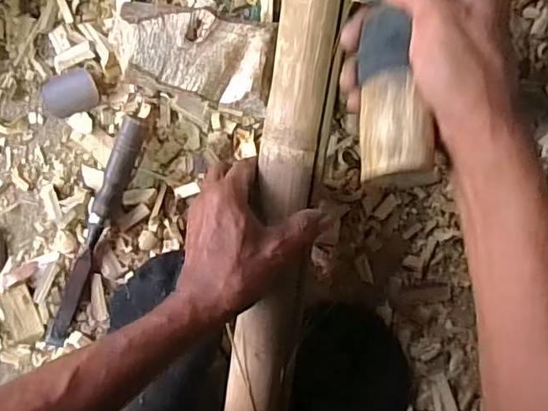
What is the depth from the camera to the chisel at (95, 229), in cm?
55.5
